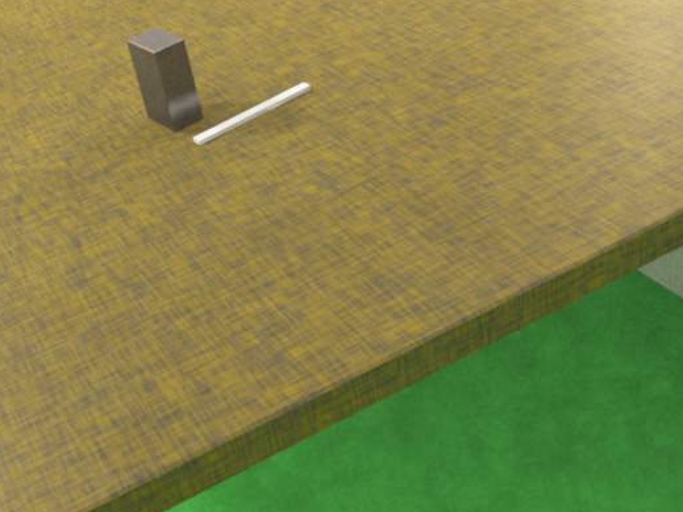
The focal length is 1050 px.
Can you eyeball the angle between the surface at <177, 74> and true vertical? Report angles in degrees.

~0 deg

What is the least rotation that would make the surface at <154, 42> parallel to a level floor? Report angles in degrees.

~0 deg

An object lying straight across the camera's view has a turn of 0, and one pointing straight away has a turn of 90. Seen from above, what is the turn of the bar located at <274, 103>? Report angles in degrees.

~39 deg

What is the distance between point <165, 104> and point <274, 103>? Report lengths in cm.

~9.2 centimeters

